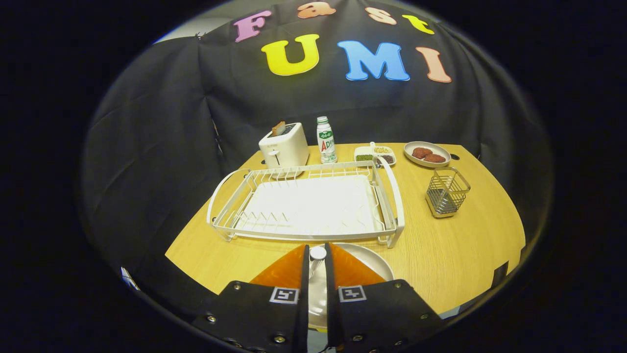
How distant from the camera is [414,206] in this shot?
1.059ft

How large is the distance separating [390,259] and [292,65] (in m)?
0.952

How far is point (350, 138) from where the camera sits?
80.7 cm

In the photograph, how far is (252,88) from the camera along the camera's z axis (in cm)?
69.2

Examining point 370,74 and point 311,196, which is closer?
point 311,196

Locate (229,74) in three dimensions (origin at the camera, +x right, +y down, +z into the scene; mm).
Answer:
(-529, -744, 629)

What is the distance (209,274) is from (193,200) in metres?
0.797

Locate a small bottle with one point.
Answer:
(325, 141)

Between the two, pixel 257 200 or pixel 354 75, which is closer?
pixel 257 200

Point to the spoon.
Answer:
(317, 253)

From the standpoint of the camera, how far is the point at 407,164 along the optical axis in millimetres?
488

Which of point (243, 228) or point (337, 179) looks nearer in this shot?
point (243, 228)

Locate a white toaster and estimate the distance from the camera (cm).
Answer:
(283,146), 47.6 cm

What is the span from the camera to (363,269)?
0.306 feet

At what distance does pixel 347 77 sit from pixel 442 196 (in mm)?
727

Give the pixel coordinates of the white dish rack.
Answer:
(340, 203)

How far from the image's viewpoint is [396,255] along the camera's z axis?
230 mm

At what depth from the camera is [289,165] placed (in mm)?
519

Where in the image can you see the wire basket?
[446, 192]

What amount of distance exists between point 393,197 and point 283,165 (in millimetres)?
349

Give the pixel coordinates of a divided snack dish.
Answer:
[373,151]

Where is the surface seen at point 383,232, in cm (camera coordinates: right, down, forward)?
(10.3, 9.0, 22.7)

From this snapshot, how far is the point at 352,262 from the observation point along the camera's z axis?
0.104 metres
